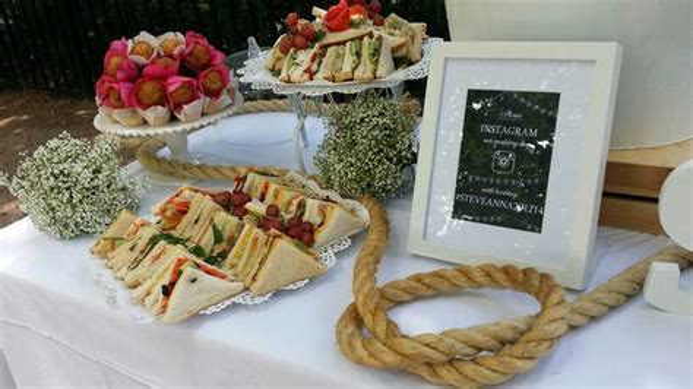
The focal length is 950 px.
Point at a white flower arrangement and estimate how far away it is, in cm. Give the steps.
Location: (367, 146)
Endpoints: (338, 190), (398, 104)
Apparent size = √((398 − 338)² + (190 − 104)²) = 105 px
Real size ≈ 15.3 cm
Distance from the camera = focal length × real size / apparent size = 950 × 15.3 / 105 = 138.4 cm
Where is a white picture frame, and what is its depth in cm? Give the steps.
Location: (554, 173)
Endpoints: (490, 261), (540, 44)
Apparent size = √((540 − 490)² + (261 − 44)²) = 223 px
Real size ≈ 27.6 cm
Distance from the camera = focal length × real size / apparent size = 950 × 27.6 / 223 = 117.6 cm
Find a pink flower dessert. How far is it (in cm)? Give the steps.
Location: (117, 101)
Endpoints: (101, 76), (133, 125)
Apparent size = √((133 − 101)² + (125 − 76)²) = 59 px
Real size ≈ 9.3 cm
Distance from the camera = focal length × real size / apparent size = 950 × 9.3 / 59 = 149.7 cm
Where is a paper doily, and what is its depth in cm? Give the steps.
Location: (325, 87)
Endpoints: (241, 81), (427, 70)
Apparent size = √((427 − 241)² + (81 − 70)²) = 186 px
Real size ≈ 29.6 cm
Distance from the camera = focal length × real size / apparent size = 950 × 29.6 / 186 = 151.2 cm
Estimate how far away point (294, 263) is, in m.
1.228
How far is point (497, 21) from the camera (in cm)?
120.8
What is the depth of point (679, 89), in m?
1.185
